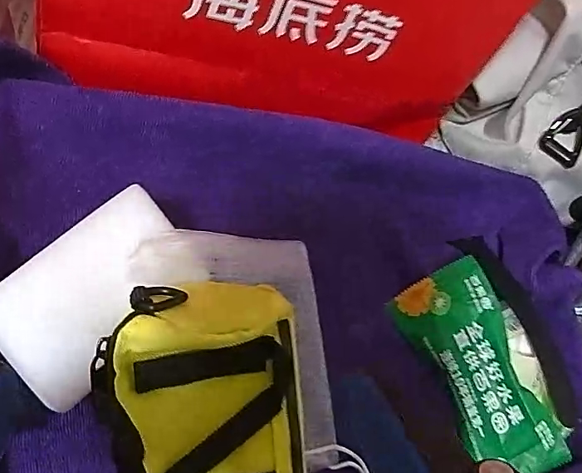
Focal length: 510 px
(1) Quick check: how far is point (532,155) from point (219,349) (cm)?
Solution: Approx. 24.7 cm
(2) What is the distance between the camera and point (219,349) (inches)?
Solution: Approx. 6.7 in
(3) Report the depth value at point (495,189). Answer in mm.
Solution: Approx. 306 mm
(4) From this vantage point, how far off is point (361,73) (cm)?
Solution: Approx. 24.1 cm
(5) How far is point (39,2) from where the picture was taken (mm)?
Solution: Approx. 188 mm
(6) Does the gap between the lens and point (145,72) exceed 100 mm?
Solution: Yes
